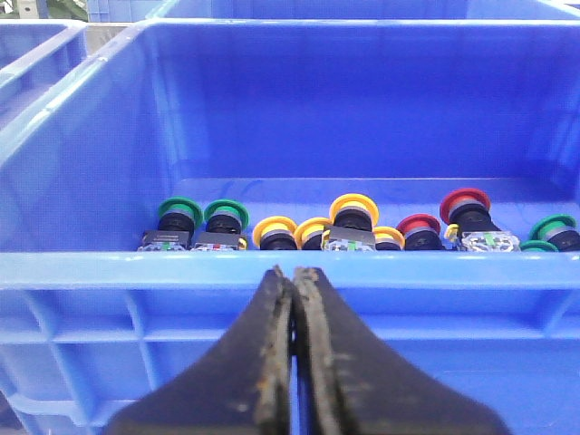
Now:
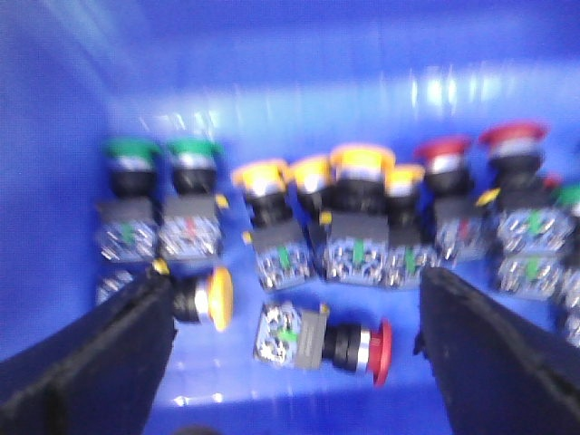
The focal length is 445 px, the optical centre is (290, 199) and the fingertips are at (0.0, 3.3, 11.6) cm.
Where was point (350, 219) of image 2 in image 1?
[345, 230]
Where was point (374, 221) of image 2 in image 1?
[364, 232]
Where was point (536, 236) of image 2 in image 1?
[493, 246]
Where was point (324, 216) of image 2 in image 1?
[325, 232]
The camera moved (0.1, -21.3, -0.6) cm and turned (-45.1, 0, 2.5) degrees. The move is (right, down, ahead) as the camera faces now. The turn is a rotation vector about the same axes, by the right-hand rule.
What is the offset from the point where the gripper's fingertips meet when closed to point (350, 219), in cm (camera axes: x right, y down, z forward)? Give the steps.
Same point in image 1: (345, 230)
Lens distortion: small
Corrected for the turn = (345, 230) rotated by (45.1, 0, -2.5) degrees = (355, -193)
Shift in y = -193 - 219 = -412 px
Pixels from centre = -193 - 199 = -392 px
Depth = (focal length · move down - pixels from centre · move ahead) / shift = (445 · (-21.3) - (-392) · (-0.6)) / (-412) = (-9478.5 - 235.2) / (-412) = -9713.7 / (-412) = 23.6 cm
Right of the camera = (x - centre x) · depth / focal length = (350 - 290) · 23.6 / 445 = 3.2 cm
Down from the camera = (y - centre y) · depth / focal length = (219 - 199) · 23.6 / 445 = 1.1 cm
Offset = (right, down, depth) - fingertips = (3.2, 1.1, 23.6) - (0.0, 3.3, 11.6) = (3.2, -2.2, 12.0) cm
Between the fingers? no
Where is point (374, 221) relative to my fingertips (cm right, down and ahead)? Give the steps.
Same point in image 1: (364, 232)
Lens distortion: small
Corrected for the turn = (364, 232) rotated by (45.1, 0, -2.5) degrees = (380, -191)
Shift in y = -191 - 221 = -412 px
Pixels from centre = -191 - 199 = -390 px
Depth = (focal length · move down - pixels from centre · move ahead) / shift = (445 · (-21.3) - (-390) · (-0.6)) / (-412) = (-9478.5 - 234) / (-412) = -9712.5 / (-412) = 23.6 cm
Right of the camera = (x - centre x) · depth / focal length = (374 - 290) · 23.6 / 445 = 4.5 cm
Down from the camera = (y - centre y) · depth / focal length = (221 - 199) · 23.6 / 445 = 1.2 cm
Offset = (right, down, depth) - fingertips = (4.5, 1.2, 23.6) - (0.0, 3.3, 11.6) = (4.5, -2.1, 12.0) cm
Between the fingers? no
